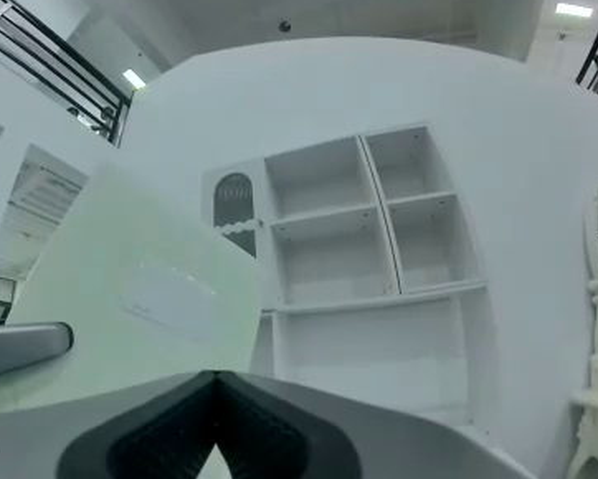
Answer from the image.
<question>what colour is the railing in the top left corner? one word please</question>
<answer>black</answer>
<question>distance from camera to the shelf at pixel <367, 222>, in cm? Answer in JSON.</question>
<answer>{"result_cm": 101.3}</answer>
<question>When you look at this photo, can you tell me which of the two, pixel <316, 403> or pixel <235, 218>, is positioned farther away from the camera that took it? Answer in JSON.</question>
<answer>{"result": "pixel <235, 218>"}</answer>
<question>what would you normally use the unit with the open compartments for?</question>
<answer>storing or displaying things</answer>
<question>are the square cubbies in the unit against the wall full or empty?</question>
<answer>the cubbies look empty.</answer>
